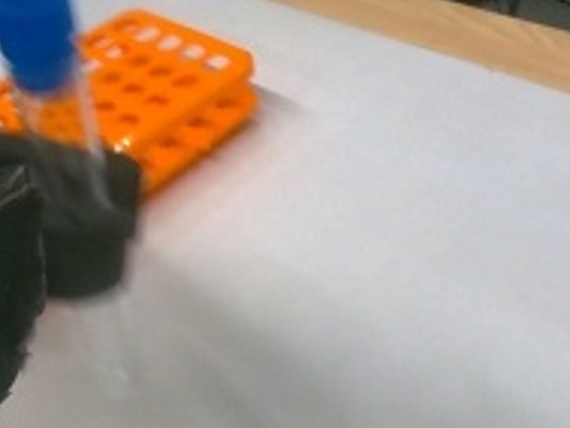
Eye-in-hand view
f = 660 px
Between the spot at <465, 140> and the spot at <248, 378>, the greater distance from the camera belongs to the spot at <465, 140>.
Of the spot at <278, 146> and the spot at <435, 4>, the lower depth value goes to the spot at <278, 146>.
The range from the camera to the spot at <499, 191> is 34 centimeters.
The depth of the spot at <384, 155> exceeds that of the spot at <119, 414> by 9 centimeters.
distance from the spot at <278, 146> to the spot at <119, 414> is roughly 18 centimeters
